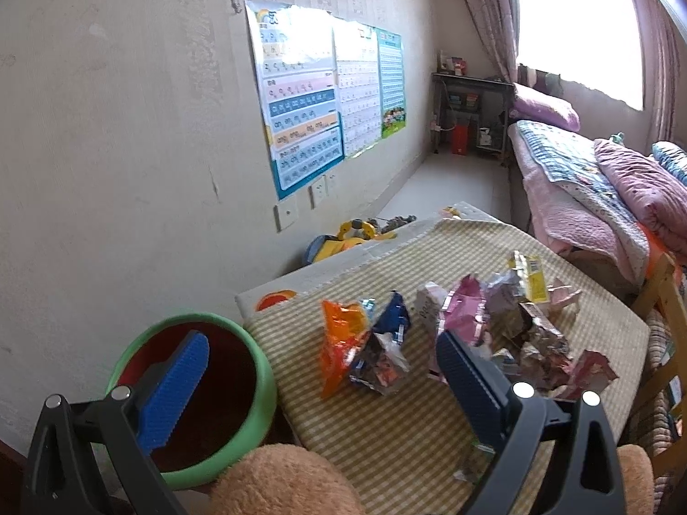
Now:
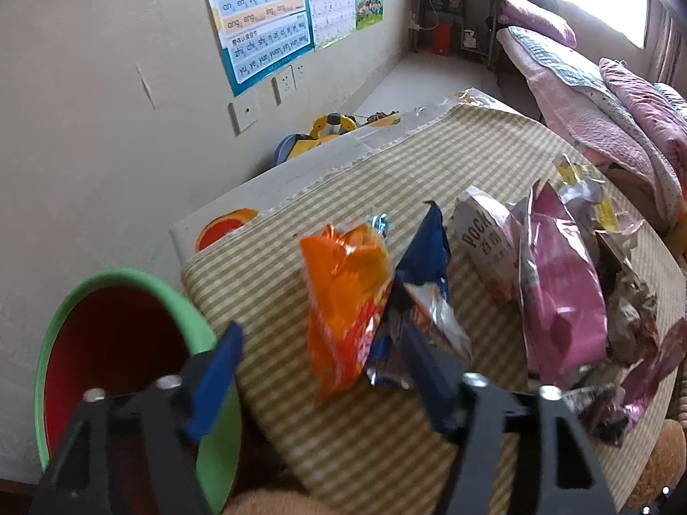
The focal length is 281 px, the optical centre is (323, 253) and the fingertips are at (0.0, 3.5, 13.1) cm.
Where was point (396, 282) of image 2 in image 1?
[371, 333]
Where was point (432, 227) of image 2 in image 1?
[393, 305]
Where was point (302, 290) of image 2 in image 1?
[321, 338]
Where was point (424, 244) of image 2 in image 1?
[387, 314]
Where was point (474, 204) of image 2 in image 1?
[426, 293]
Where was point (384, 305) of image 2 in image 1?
[364, 343]
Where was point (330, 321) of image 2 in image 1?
[330, 347]
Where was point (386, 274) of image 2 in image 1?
[364, 326]
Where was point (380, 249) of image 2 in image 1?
[361, 312]
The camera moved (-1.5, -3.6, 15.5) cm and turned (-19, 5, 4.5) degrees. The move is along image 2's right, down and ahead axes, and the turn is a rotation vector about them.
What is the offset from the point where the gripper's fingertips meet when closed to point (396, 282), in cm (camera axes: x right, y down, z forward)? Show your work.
In image 1: (371, 333)
Lens distortion: small
Without the rotation = (371, 333) rotated by (19, -5, -4.5) degrees = (347, 235)
Shift in x = 347 - 396 = -49 px
Pixels from centre = 347 - 323 = 24 px
Depth = (focal length × move right - pixels from centre × move ahead) / shift = (281 × (-1.5) - 24 × 15.5) / (-49) = (-421.5 - 372) / (-49) = -793.5 / (-49) = 16.2 cm
Right of the camera ≈ 4.3 cm
Down from the camera ≈ 1.8 cm
Offset = (right, down, depth) - fingertips = (4.3, 1.8, 16.2) - (0.0, 3.5, 13.1) = (4.3, -1.7, 3.1) cm
If I closed now, would that point be between the fingertips? no
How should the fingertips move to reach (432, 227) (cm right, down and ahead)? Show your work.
In image 1: (393, 305)
Lens distortion: small
Without the rotation = (393, 305) rotated by (19, -5, -4.5) degrees = (367, 206)
Shift in x = 367 - 432 = -65 px
Pixels from centre = 367 - 323 = 44 px
Depth = (focal length × move right - pixels from centre × move ahead) / shift = (281 × (-1.5) - 44 × 15.5) / (-65) = (-421.5 - 682) / (-65) = -1103.5 / (-65) = 17.0 cm
Right of the camera ≈ 7.0 cm
Down from the camera ≈ -1.6 cm
Offset = (right, down, depth) - fingertips = (7.0, -1.6, 17.0) - (0.0, 3.5, 13.1) = (7.0, -5.1, 3.9) cm
If I closed now, would that point be between the fingertips? no
